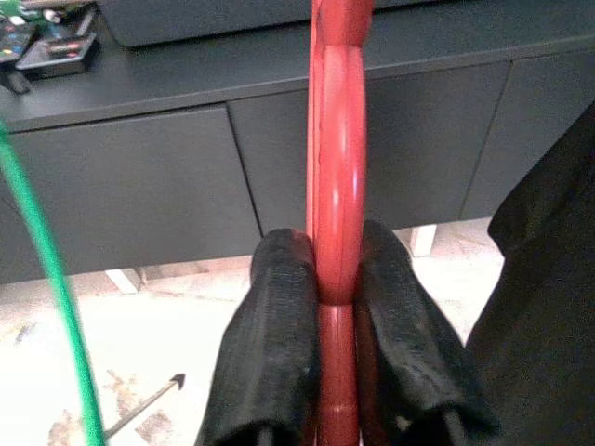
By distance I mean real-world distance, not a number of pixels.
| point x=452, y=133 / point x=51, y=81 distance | 58.8 centimetres |
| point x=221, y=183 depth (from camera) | 58.6 centimetres |
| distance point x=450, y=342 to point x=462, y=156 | 61.2 centimetres |
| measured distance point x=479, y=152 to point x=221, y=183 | 41.8 centimetres |
